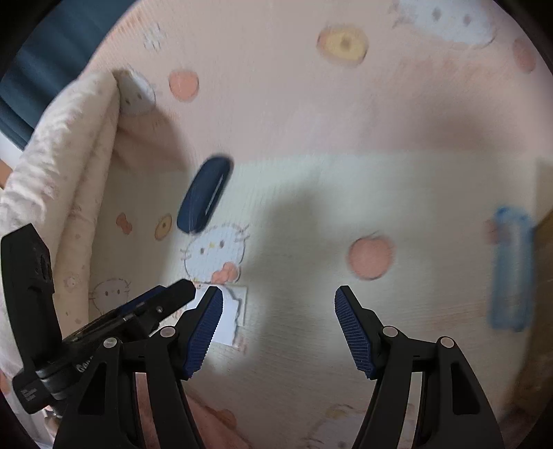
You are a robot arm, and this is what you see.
> What depth would a depth sensor at the camera report for pixel [187, 168]? No need to be exact. Tell me briefly.
Roughly 17 inches.
> Is it the case that pixel [160, 164] is closer to the camera than pixel [351, 295]? Write 1 for yes and 0 for no.
0
> what depth is pixel [363, 366] at
No need to be exact. Tell me briefly.
3 inches.
> please estimate depth for pixel [274, 206]
No need to be exact. Tell me briefly.
12 inches or so.
> how far away is pixel [244, 333] from pixel [351, 295]
No need to be exact. Tell me briefly.
Just about 8 inches.
> How far is pixel [274, 206] to pixel [160, 164]? No need to be exact. Tell me briefly.
That's roughly 13 inches.
> What's the depth to pixel [244, 333]? No need to be exact. Tell me briefly.
About 10 inches.
